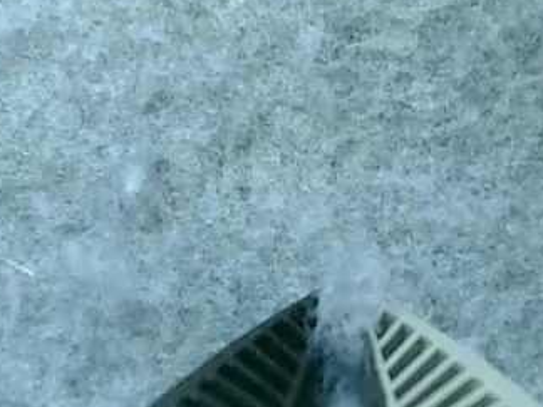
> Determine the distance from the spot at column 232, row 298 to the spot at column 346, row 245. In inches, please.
around 0.9 in
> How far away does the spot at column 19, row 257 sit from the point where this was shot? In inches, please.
around 5.9 in
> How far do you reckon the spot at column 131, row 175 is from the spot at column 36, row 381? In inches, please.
around 1.6 in
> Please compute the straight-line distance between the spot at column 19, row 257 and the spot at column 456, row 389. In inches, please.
around 3.5 in
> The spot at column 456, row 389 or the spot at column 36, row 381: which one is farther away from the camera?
the spot at column 36, row 381
